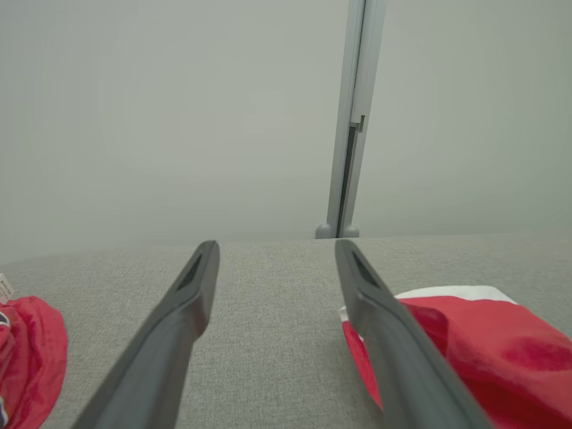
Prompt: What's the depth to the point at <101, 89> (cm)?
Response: About 57.0 cm

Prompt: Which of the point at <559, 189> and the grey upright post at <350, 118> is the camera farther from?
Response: The point at <559, 189>

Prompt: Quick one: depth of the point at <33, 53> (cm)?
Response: About 53.0 cm

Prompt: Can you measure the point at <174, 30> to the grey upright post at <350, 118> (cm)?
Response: About 38.3 cm

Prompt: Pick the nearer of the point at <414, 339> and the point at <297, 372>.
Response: The point at <414, 339>

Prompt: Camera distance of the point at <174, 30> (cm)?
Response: About 54.4 cm

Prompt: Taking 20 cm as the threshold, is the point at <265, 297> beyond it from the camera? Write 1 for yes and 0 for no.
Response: 1

